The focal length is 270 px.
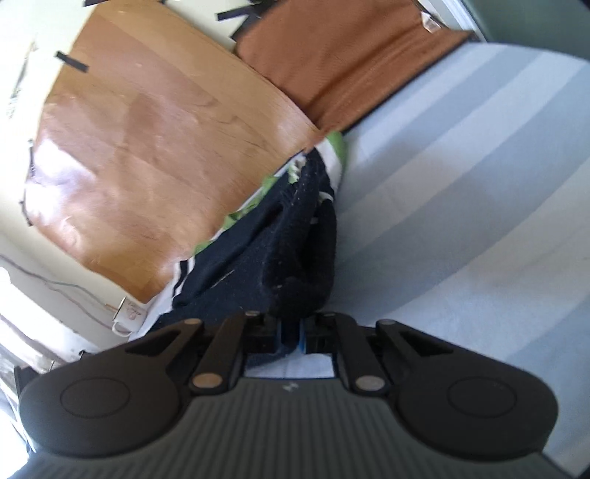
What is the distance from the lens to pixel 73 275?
77.3cm

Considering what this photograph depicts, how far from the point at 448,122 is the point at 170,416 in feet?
0.975

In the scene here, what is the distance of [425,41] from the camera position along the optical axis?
14.73 inches

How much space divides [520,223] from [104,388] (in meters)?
0.208

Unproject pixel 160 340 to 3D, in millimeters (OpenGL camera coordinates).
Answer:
(-40, -31, -77)

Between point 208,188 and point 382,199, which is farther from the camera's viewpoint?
point 208,188

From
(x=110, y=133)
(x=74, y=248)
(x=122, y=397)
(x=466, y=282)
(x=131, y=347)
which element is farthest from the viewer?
(x=74, y=248)

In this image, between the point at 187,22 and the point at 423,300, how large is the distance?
0.601 meters

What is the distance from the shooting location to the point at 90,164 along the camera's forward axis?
554 mm

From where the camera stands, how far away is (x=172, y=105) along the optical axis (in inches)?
19.96

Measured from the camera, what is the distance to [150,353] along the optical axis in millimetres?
71

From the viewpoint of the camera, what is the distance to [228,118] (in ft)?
1.743

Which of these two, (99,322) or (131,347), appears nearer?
(131,347)

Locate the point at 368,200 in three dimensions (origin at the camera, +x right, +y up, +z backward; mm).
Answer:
(77, 38, -261)

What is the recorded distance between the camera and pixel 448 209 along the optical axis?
18.2 cm

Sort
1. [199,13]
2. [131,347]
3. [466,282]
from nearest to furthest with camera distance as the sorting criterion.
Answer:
1. [131,347]
2. [466,282]
3. [199,13]

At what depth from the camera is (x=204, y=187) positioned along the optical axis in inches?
24.68

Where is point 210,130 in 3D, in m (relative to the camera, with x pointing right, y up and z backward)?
(-0.167, 0.231, -0.547)

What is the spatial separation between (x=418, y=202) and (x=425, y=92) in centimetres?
18.5

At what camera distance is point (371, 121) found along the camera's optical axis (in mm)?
352

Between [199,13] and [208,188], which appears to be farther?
[208,188]

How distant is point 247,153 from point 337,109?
212 millimetres

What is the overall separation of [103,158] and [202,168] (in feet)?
0.865
